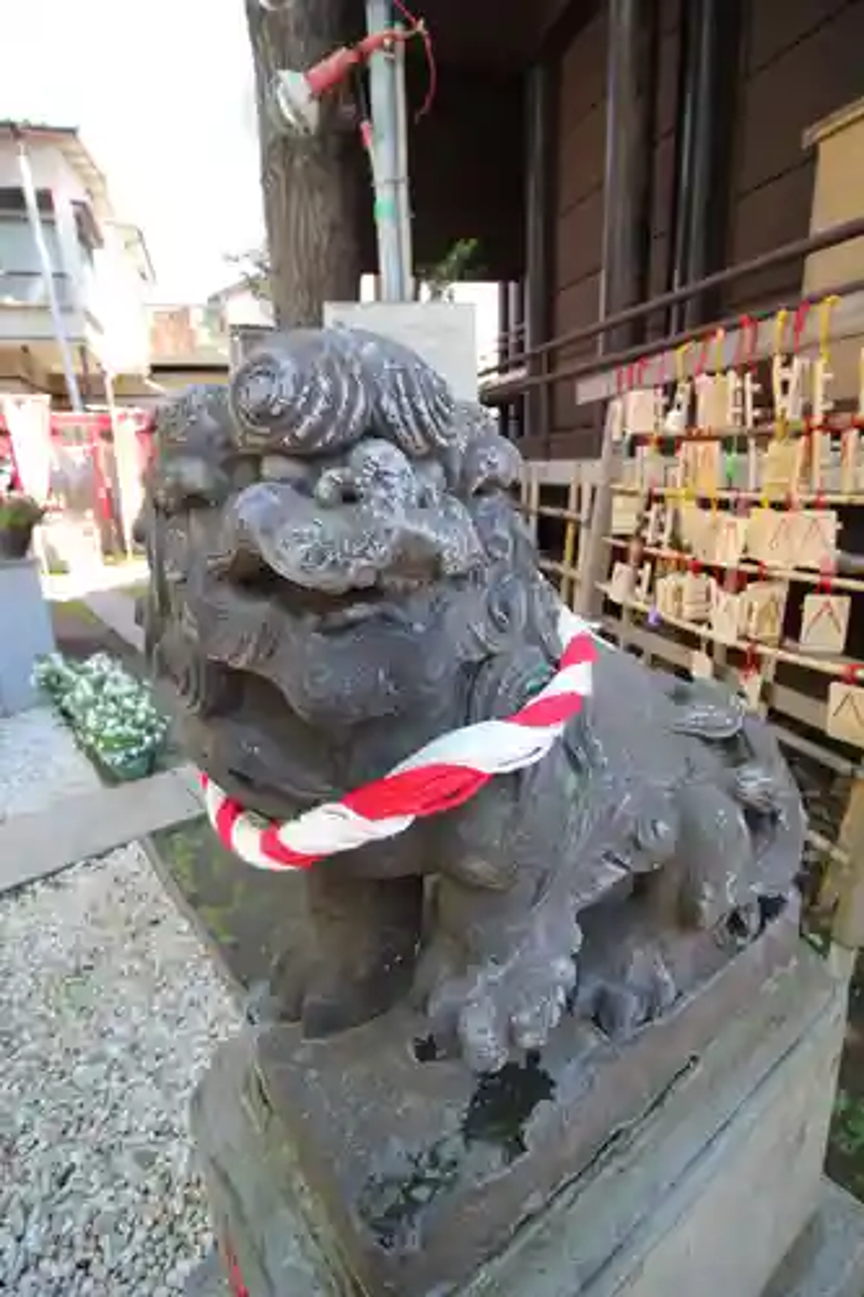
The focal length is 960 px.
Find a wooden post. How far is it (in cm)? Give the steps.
Position in the image: (538, 234)
Edges: (538, 437), (540, 63)
Size in pixels = sqrt((540 - 538)**2 + (437 - 63)**2) = 374 px
Physical size ~ 186.1 cm
Depth = focal length * physical size / size in pixels = 960 * 186.1 / 374 = 477.7 cm
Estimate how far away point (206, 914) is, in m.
2.421
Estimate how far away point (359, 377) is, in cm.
65.1
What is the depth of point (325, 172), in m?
2.938
